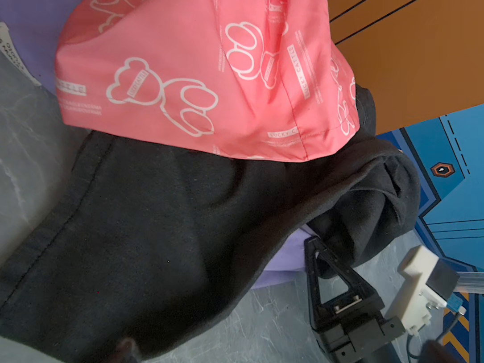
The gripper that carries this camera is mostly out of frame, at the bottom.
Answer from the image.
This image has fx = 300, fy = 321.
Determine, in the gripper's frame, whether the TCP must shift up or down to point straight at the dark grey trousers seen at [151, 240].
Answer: down
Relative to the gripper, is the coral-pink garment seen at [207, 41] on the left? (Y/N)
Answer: Y
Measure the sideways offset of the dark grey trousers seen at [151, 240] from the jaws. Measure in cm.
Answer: 10.0cm to the left
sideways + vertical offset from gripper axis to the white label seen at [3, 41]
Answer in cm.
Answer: 18.8cm to the left / 8.0cm up
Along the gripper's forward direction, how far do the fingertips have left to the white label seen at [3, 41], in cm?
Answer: 16.4cm
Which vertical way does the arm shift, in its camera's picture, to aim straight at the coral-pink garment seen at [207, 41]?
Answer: up
